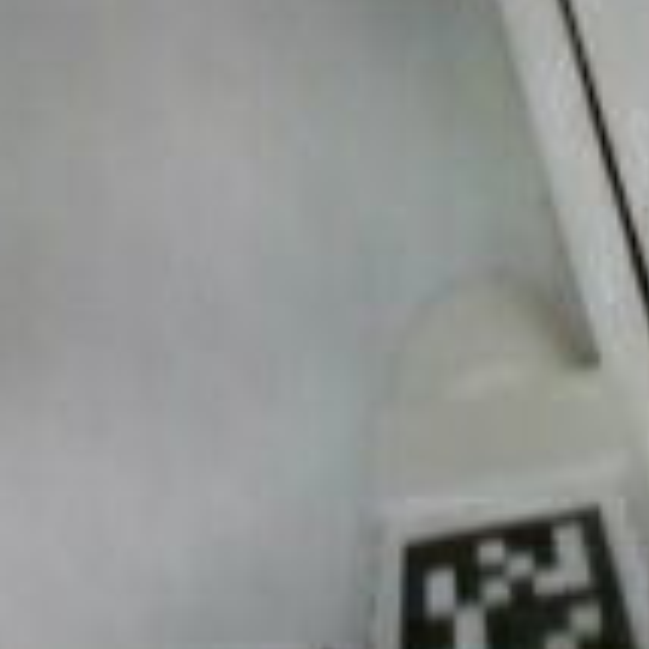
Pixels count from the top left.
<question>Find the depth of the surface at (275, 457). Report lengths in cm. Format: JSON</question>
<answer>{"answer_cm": 15.6}</answer>
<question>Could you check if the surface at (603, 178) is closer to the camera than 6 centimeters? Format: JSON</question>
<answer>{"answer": false}</answer>
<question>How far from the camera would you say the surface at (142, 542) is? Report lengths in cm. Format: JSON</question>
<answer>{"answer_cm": 16.3}</answer>
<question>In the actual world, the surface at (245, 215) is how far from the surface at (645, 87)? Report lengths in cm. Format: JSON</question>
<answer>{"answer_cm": 6.4}</answer>
